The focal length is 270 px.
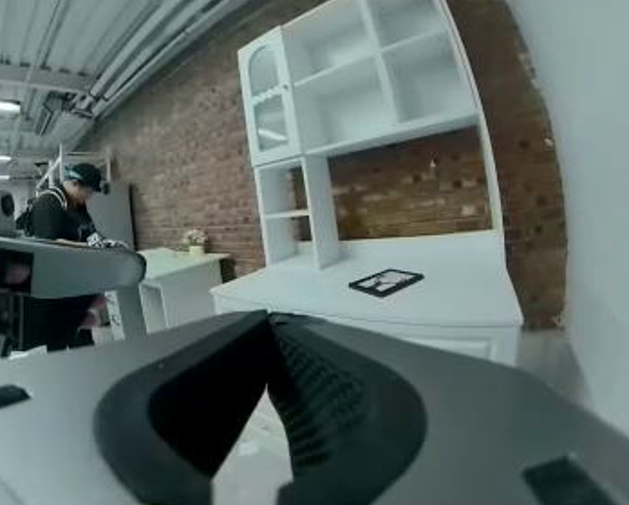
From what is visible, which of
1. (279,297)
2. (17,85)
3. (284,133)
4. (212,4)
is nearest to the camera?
(279,297)

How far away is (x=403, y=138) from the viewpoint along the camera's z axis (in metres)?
1.084

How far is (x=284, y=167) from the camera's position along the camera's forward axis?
134.4cm

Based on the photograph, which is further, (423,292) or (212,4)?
(212,4)

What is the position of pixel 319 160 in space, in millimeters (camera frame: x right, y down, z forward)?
(29, -429, 1240)

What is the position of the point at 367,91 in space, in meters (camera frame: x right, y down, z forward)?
(0.276, -0.733, 1.135)

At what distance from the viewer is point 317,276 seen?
1142mm

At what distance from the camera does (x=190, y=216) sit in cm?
208.7

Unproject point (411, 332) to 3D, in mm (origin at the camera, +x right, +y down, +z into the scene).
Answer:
(239, 201, 696)

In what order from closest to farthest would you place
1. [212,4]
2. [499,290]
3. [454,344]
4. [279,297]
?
[454,344]
[499,290]
[279,297]
[212,4]

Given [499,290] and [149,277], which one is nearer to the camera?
[499,290]

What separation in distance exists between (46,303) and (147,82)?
3040 millimetres

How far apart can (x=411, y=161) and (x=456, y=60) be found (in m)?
0.493

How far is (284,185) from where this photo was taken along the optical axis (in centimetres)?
144.6

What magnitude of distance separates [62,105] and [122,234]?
85.32 inches

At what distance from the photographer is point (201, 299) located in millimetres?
1684

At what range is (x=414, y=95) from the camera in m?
1.038

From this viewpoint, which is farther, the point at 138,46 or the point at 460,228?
the point at 138,46

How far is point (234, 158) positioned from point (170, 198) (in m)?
0.886

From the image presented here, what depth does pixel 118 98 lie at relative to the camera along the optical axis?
7.974 feet

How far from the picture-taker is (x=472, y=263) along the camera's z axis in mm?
977

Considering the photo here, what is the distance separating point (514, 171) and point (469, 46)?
58.5 centimetres

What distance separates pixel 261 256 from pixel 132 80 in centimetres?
222.7
